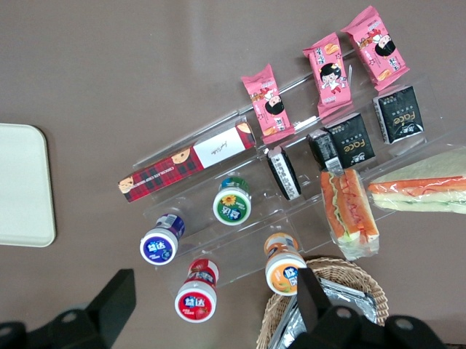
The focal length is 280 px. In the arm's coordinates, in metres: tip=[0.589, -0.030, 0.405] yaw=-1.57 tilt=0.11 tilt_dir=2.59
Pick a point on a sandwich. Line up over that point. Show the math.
Sandwich: at (348, 211)
Where the gripper would land: (244, 156)
Gap right in the picture ≈ 0.133 m
Gap up in the picture ≈ -0.036 m
Picture right, in the arm's axes = (cos(yaw), sin(yaw)) = (cos(-1.57), sin(-1.57)) = (0.001, -1.000)
Picture up, in the arm's axes = (-sin(yaw), cos(yaw)) = (1.000, 0.001)
Move = gap right × picture right + gap up × picture up = 0.133 × (0.001, -1.000) + (-0.036) × (1.000, 0.001) = (-0.036, -0.133) m
New position = tip + move = (0.589, -0.030) + (-0.036, -0.133) = (0.553, -0.163) m
Distance to move = √((-0.036)² + (-0.133)²) = 0.138 m
Lined up before moving (within 0.02 m)? 0.138 ≥ 0.02, so no
